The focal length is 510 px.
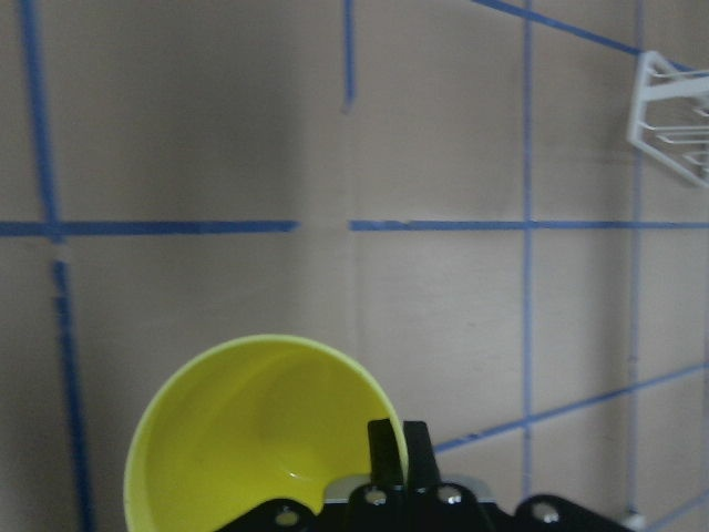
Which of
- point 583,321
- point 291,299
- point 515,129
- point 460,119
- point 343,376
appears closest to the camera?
point 343,376

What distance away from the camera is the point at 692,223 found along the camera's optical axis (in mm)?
829

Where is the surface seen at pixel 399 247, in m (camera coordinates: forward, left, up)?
(0.513, -0.042, 0.020)

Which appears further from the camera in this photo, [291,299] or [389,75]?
[389,75]

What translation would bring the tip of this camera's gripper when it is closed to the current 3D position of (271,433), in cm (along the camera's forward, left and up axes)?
(4.6, 4.7, -0.9)

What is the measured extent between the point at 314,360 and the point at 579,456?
662 millimetres

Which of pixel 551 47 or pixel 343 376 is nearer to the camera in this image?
pixel 343 376

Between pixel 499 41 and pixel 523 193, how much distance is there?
17.0 cm

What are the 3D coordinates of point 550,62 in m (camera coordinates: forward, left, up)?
(0.607, -0.228, 0.243)

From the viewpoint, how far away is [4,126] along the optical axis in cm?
33.1

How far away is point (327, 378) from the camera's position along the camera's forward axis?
19.5cm

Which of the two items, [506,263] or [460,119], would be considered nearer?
[460,119]

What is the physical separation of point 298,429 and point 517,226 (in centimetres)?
46.5

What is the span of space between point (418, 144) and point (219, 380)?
0.389 metres

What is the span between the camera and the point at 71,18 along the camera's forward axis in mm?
345

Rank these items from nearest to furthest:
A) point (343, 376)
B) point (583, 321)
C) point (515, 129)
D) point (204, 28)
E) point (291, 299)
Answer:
point (343, 376) < point (204, 28) < point (291, 299) < point (515, 129) < point (583, 321)

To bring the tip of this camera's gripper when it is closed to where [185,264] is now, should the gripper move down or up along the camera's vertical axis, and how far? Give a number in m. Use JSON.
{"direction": "up", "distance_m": 0.060}

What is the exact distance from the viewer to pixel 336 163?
0.465 metres

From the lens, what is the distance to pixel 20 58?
33.1 centimetres

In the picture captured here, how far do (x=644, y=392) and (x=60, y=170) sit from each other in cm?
82.7

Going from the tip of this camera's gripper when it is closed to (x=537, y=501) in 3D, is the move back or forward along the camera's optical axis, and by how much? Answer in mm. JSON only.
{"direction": "back", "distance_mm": 53}

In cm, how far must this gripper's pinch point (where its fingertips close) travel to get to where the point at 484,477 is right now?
51.2

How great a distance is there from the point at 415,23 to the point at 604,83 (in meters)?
0.316

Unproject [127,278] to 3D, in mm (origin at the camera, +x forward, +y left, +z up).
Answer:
(380, 170, -8)

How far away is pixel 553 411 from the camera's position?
67.4cm

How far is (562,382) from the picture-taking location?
2.224 ft

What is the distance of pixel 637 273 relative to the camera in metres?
0.753
